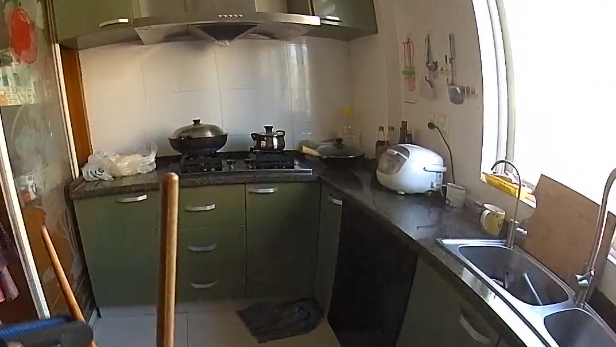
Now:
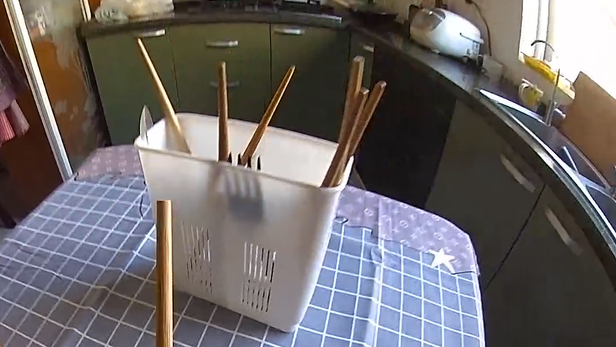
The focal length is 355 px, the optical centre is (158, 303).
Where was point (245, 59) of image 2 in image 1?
[221, 223]
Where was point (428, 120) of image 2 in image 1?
[393, 278]
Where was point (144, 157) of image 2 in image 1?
out of view
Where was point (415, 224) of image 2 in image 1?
out of view
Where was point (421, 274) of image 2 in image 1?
out of view
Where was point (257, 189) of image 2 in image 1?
out of view
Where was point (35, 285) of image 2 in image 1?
out of view
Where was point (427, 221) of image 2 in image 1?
out of view
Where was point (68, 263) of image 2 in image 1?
out of view
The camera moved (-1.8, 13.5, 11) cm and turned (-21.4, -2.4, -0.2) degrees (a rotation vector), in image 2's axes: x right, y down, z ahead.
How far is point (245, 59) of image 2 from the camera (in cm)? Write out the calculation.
Same point in image 1: (221, 223)
Lens distortion: too large to triangulate
Estimated depth: about 132.5 cm
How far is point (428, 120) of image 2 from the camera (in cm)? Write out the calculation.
Same point in image 1: (393, 278)
Lens distortion: too large to triangulate
Estimated depth: about 73.8 cm
